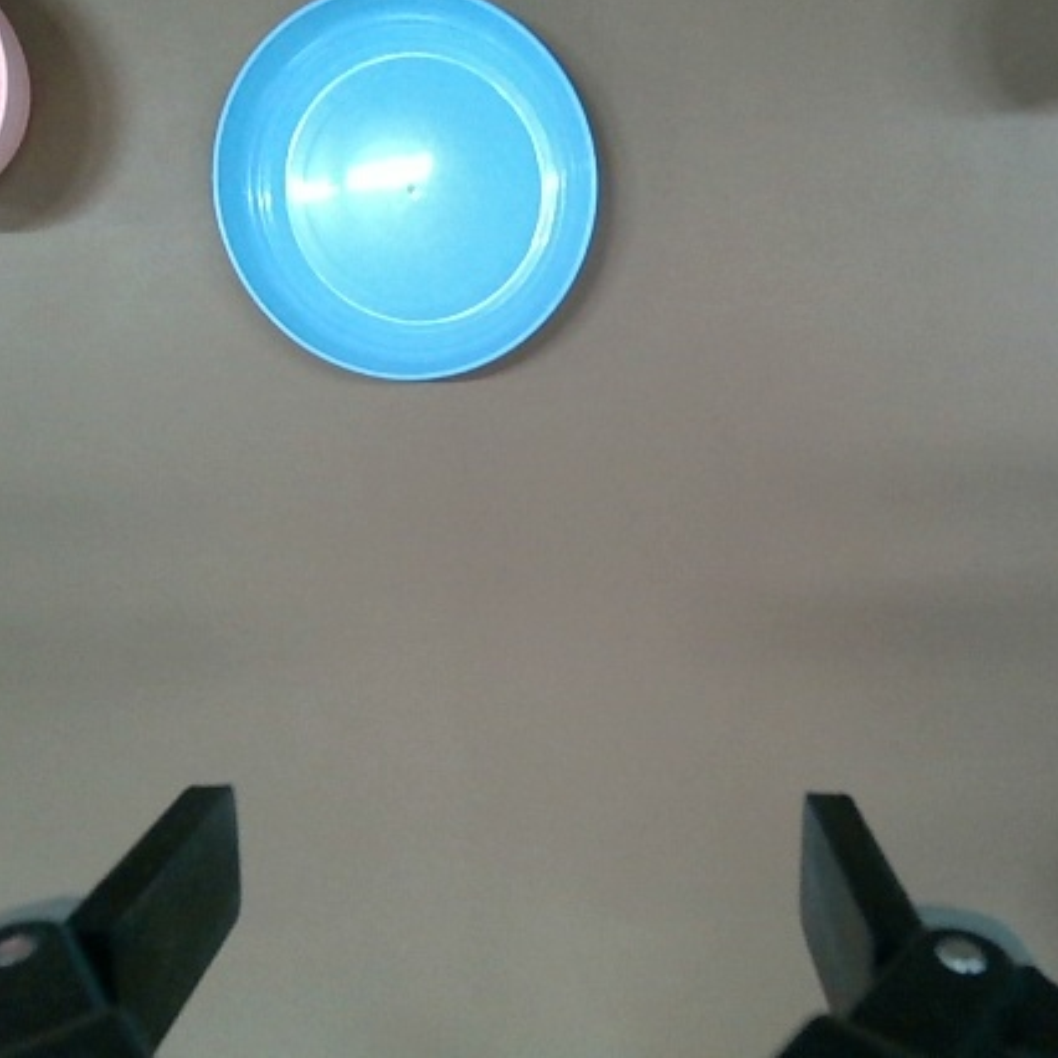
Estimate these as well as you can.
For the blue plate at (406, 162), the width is 0.20 metres.
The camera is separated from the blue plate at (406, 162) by 0.51 metres.
